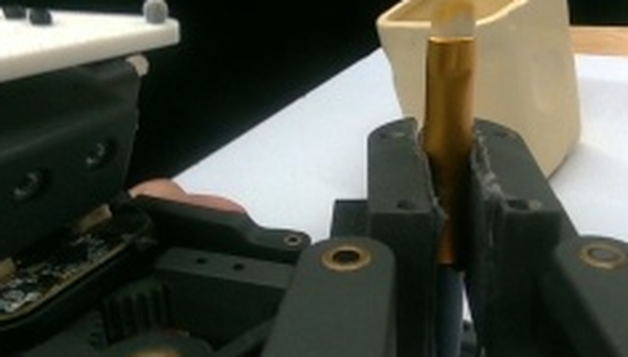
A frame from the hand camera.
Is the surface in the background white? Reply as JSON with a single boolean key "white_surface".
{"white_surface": true}
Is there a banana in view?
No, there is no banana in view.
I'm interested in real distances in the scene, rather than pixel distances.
Please determine how far apart the point at 115,310 and the point at 453,201 are.
9.0 centimeters
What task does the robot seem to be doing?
Moving a slim gold-coloured object near a container
the depth at the cup near 520,54?
27.5 centimeters
How far is the point at 17,270 from me, looking through this camera?
14.4 centimeters
